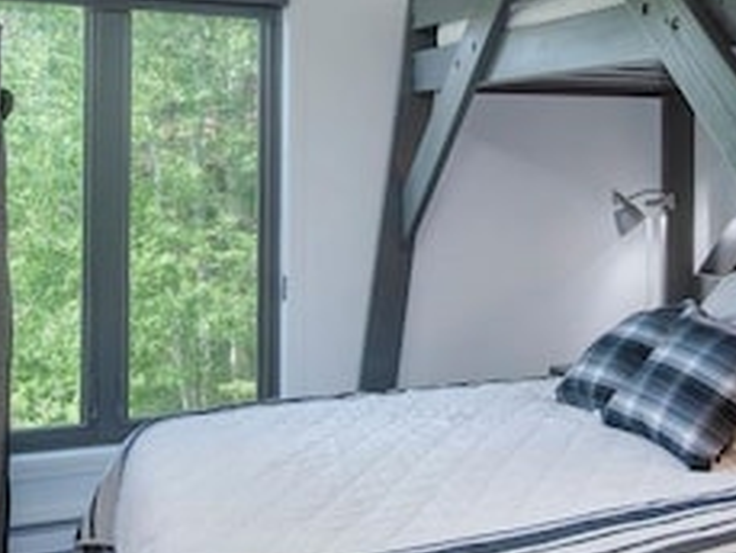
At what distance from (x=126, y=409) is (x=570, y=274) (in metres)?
1.73

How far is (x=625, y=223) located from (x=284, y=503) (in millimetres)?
1891

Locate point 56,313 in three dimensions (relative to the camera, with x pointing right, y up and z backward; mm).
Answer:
(-1008, -104, -3434)

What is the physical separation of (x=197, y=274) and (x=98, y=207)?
408 mm

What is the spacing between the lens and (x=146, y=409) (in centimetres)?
357

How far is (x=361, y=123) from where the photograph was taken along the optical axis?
3.57 metres

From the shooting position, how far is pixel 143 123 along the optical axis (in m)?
3.44

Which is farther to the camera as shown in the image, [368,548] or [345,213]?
[345,213]

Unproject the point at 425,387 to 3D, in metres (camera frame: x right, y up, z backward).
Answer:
(0.21, -0.37, -3.56)

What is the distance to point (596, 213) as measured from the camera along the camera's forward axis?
13.0 ft

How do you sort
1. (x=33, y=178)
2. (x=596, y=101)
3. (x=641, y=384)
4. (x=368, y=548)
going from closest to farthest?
1. (x=368, y=548)
2. (x=641, y=384)
3. (x=33, y=178)
4. (x=596, y=101)

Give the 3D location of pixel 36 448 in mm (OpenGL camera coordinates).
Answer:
(-1052, -535, -3439)

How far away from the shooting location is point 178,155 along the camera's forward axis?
3494 millimetres

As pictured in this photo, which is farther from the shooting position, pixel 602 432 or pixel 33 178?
pixel 33 178

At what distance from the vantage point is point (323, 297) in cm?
361

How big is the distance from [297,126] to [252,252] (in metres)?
0.48

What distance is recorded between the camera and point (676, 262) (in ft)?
12.9

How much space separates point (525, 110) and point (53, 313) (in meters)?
1.85

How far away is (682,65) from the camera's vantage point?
1911mm

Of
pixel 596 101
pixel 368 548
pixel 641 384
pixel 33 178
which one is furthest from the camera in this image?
pixel 596 101

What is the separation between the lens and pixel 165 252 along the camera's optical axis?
3514 millimetres

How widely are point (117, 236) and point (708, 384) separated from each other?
6.45 ft
